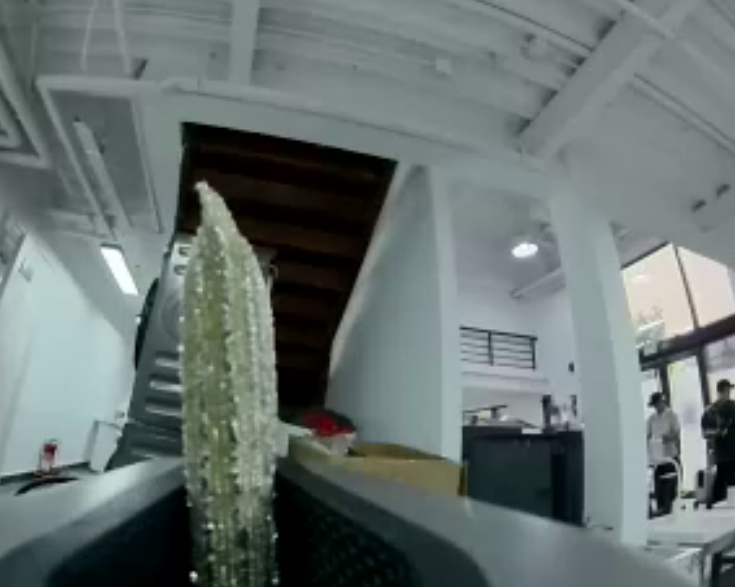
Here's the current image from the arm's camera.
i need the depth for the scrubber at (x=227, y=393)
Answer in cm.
Its depth is about 8.5 centimeters.
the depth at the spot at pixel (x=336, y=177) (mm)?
It's roughly 2304 millimeters from the lens.
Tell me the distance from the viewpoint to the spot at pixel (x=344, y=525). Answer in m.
About 0.080 meters.
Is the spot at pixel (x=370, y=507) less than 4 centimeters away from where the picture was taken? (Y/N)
N
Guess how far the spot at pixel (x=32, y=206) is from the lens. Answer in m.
It's roughly 2.241 meters from the lens.
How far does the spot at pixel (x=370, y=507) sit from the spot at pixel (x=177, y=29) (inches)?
Roughly 82.1 inches in a straight line.
